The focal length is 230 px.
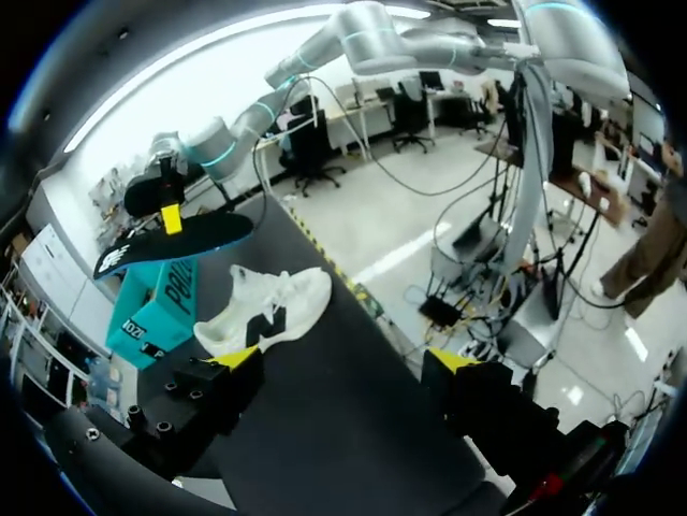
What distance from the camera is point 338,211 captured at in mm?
2180

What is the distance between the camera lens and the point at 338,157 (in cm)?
332.5

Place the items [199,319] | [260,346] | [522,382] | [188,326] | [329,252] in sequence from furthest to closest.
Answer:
1. [329,252]
2. [522,382]
3. [199,319]
4. [188,326]
5. [260,346]

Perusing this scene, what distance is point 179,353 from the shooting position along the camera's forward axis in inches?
17.74

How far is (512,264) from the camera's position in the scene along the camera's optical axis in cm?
78.3

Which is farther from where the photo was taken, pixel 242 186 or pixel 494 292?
pixel 242 186

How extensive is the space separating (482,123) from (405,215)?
335.7 cm

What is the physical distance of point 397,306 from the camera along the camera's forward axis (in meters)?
1.16

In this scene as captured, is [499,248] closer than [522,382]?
No

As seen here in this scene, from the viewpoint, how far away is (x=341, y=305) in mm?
450

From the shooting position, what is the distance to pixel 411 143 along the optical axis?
3.17 m

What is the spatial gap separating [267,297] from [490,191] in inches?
92.98

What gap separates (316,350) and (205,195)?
3247 millimetres

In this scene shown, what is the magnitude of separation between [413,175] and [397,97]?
103.5 centimetres

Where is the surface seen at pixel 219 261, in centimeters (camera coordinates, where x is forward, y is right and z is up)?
(69.2, -42.4, 0.7)

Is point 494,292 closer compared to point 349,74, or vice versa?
point 494,292

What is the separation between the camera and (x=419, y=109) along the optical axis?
2.25 meters

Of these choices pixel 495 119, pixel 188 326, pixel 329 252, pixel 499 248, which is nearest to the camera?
pixel 188 326

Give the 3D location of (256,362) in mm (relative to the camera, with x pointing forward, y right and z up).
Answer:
(93, -41, -46)

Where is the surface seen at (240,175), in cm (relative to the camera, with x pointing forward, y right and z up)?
(280.2, -145.5, 124.2)

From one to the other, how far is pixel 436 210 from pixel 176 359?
2037 millimetres

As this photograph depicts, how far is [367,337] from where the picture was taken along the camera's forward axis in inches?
15.23

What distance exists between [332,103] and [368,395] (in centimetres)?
360.3
